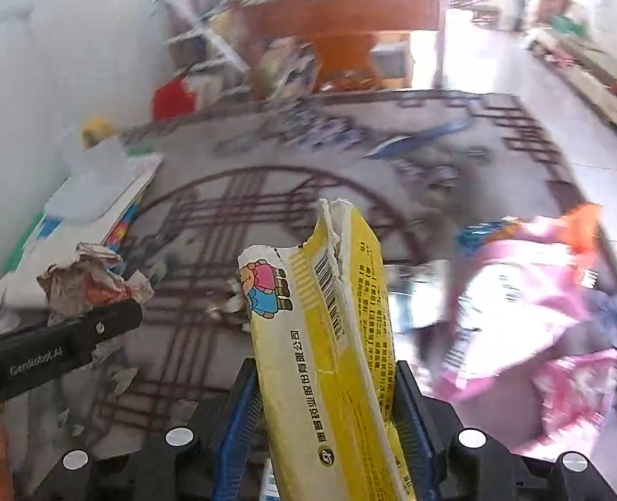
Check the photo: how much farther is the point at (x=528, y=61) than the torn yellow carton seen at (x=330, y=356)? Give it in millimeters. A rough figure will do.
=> About 2603 millimetres
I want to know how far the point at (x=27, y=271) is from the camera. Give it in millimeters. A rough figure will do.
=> About 413 millimetres
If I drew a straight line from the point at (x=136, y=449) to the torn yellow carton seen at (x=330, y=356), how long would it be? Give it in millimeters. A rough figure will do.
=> About 259 millimetres
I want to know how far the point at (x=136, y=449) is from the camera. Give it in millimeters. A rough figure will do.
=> About 255 millimetres
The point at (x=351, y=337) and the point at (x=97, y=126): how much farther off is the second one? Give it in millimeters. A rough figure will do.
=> About 344 millimetres
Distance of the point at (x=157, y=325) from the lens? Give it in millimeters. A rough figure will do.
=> About 344 millimetres
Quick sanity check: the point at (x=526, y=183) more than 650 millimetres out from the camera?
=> No
